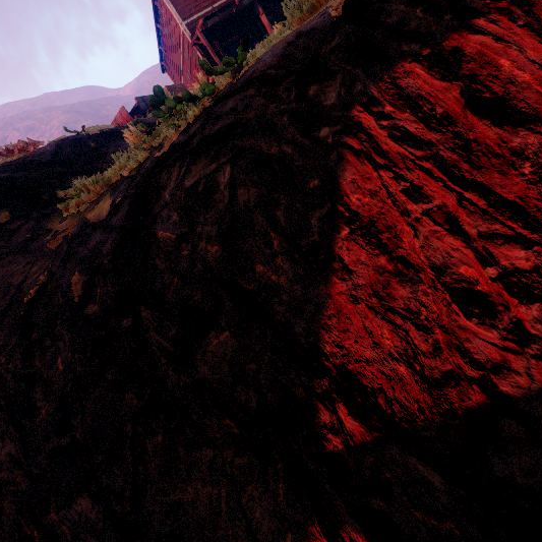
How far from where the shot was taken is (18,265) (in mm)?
4417

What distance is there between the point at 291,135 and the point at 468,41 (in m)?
1.27

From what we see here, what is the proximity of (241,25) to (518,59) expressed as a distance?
19.0 meters

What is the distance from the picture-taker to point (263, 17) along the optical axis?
50.7 feet

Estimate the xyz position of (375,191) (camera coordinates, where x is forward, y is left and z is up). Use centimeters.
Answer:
(218, -70, 53)

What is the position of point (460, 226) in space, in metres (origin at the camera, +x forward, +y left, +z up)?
(1.98, -1.15, 0.27)

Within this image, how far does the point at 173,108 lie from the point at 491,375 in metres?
4.35

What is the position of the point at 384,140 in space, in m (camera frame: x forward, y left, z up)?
(2.22, -0.78, 0.89)

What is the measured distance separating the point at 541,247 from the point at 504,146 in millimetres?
643

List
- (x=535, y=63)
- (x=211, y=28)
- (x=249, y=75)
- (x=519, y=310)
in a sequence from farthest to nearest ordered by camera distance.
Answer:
1. (x=211, y=28)
2. (x=249, y=75)
3. (x=535, y=63)
4. (x=519, y=310)

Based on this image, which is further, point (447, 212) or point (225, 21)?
point (225, 21)

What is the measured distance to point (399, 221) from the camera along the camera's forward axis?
2109 mm

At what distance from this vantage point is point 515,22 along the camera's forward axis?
2.05 m

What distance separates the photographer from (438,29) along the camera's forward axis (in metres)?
2.22

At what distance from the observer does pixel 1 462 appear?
2.95m

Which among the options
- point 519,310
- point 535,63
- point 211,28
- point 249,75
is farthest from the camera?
point 211,28

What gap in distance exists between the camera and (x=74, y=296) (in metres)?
3.41

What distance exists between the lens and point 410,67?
2.24 metres

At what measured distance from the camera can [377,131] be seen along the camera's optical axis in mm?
2255

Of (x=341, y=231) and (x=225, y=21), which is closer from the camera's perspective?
(x=341, y=231)

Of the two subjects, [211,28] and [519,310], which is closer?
[519,310]

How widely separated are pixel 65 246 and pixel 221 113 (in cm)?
271

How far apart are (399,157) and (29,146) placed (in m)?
11.4
